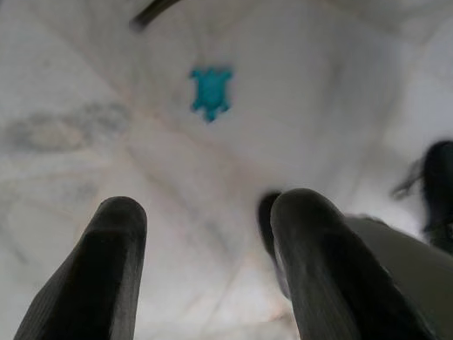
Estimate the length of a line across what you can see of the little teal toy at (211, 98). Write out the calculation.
Real size ~ 9.2 cm
Edges: (211, 66), (211, 121)
Apparent size = 121 - 66 = 55 px
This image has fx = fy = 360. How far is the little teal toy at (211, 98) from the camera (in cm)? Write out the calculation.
Depth = focal length * real size / apparent size = 360 * 9.2 / 55 = 60.2 cm
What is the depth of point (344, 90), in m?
0.588
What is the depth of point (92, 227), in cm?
8.1
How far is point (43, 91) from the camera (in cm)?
66.4
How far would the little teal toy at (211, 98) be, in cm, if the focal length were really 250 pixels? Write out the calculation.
Depth = focal length * real size / apparent size = 250 * 9.2 / 55 = 41.8 cm
